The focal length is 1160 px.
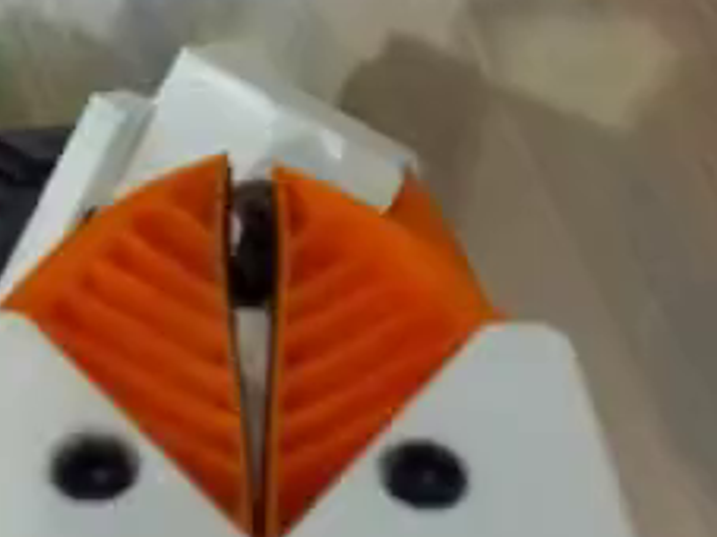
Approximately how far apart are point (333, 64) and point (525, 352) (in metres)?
0.278

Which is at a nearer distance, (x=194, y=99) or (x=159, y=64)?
(x=194, y=99)

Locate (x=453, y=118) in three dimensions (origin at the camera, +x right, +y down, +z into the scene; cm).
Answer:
(3.1, -5.1, 39.5)

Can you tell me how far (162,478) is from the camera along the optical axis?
117mm

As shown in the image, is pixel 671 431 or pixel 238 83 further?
pixel 671 431

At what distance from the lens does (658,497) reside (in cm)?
40.9

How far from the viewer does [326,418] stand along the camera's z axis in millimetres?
128

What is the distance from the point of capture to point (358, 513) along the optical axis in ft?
0.380

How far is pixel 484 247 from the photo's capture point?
404 millimetres

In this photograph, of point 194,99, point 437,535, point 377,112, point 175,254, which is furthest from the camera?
point 377,112

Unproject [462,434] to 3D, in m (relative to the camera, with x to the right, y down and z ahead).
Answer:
(0.011, 0.017, 0.126)

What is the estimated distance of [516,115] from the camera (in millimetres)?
390

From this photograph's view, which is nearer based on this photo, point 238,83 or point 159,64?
point 238,83

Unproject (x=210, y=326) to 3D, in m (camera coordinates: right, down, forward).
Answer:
(-0.018, 0.007, 0.140)

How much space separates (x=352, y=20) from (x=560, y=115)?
77 mm

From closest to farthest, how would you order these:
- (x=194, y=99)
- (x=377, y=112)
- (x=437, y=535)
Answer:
(x=437, y=535) → (x=194, y=99) → (x=377, y=112)

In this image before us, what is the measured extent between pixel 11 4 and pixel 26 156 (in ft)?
0.738

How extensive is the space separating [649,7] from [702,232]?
74 mm

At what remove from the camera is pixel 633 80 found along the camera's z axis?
14.88 inches

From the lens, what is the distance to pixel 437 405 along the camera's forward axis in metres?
0.130

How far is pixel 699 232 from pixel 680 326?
0.105ft

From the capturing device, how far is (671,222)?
38.6 centimetres

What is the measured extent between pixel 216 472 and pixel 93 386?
0.058 ft
